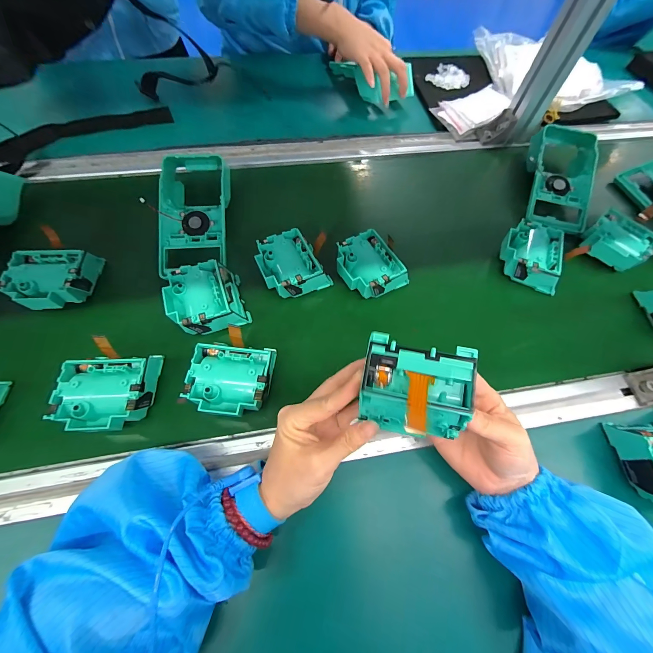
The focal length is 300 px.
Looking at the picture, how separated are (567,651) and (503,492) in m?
0.09

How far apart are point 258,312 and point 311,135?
0.35 m

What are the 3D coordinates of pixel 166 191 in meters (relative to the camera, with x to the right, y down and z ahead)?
(-0.211, -0.178, 0.397)

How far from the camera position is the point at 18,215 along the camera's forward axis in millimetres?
412

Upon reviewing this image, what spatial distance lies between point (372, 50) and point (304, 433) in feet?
1.91

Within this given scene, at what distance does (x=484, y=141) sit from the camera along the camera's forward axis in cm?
52.6

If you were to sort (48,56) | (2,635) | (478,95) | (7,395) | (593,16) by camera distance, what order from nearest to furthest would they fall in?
(2,635) < (7,395) < (593,16) < (48,56) < (478,95)

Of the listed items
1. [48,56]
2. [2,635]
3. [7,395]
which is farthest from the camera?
[48,56]

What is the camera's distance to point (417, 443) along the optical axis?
0.30m

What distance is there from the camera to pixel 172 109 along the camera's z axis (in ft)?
1.82

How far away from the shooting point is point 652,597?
0.21 meters

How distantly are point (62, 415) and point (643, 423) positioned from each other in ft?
1.87

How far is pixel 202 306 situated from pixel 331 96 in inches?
20.11

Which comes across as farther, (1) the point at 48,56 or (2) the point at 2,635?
(1) the point at 48,56

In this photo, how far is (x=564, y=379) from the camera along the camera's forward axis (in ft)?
1.13

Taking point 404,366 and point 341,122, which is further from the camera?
point 341,122

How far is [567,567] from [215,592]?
0.23 meters

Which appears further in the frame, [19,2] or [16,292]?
[19,2]

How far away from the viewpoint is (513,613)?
247 millimetres

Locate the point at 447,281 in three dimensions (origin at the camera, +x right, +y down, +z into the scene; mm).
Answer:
(161, -60, 400)

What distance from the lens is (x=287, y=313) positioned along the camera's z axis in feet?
1.22

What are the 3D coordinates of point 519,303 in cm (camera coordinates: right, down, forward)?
(25.3, -3.0, 39.5)

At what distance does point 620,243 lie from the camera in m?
0.39
